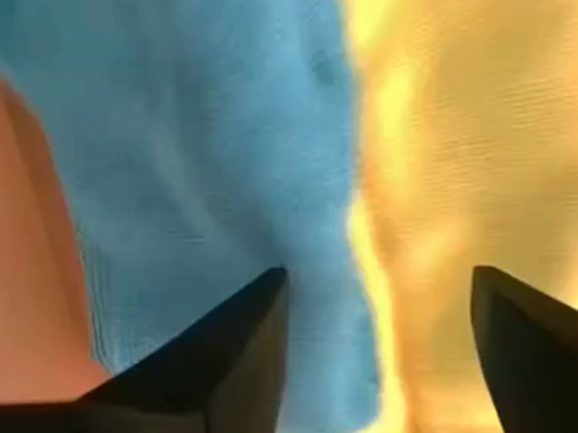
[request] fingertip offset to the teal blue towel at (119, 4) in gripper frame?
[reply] 5.9 cm to the left, 5.4 cm up, 3.3 cm forward
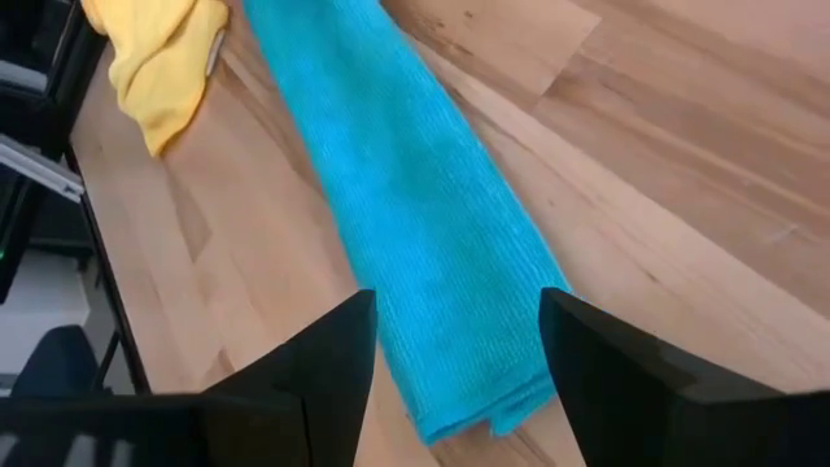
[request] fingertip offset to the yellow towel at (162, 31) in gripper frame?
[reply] 23.3 cm to the left, 9.4 cm up, 29.7 cm forward
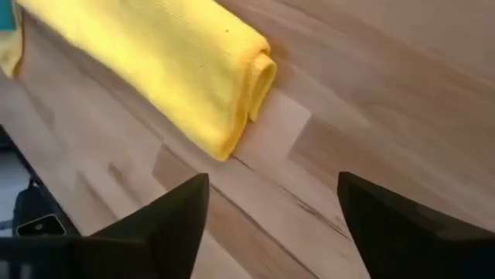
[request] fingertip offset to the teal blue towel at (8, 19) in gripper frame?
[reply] 32.4 cm to the left, 8.9 cm up, 25.8 cm forward
